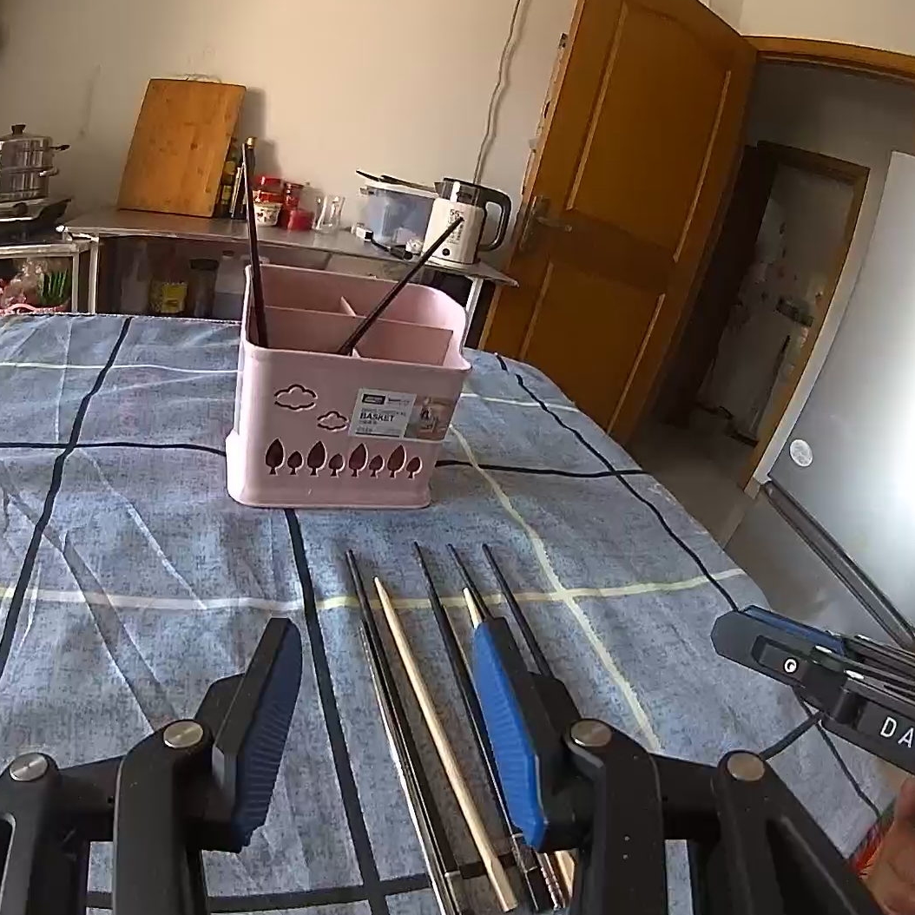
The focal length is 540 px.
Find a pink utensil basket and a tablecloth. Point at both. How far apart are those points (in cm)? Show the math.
Pink utensil basket: pixel (345, 417), depth ≈ 33.3 cm
Tablecloth: pixel (6, 582), depth ≈ 23.3 cm
Gap in the image plane ≈ 20.4 cm
Depth gap = 33.3 - 23.3 = 10.0 cm
Distance = √(gap in the image plane² + depth gap²) = √(20.4² + 10.0²) = 22.7 cm
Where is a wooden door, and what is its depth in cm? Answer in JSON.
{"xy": [623, 191], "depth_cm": 136.5}
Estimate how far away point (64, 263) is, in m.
1.06
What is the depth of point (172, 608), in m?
0.26
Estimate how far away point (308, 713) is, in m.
0.23
